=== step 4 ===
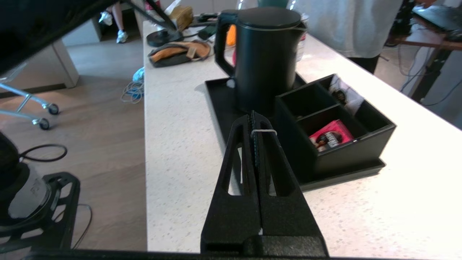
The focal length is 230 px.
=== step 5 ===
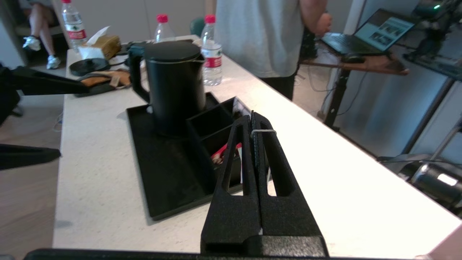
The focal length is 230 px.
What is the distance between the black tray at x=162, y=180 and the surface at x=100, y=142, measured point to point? 205 mm
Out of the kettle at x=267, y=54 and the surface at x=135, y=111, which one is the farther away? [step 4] the surface at x=135, y=111
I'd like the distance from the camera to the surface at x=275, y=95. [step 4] 459 mm
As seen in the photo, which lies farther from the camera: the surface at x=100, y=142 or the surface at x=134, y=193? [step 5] the surface at x=100, y=142
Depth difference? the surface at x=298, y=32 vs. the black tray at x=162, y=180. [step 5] 461 mm
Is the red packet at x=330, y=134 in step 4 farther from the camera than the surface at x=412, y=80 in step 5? no
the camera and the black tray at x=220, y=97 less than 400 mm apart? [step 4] no
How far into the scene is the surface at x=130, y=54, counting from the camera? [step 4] 2869 mm
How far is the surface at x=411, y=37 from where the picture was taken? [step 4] 979 mm
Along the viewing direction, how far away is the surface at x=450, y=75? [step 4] 1387 mm
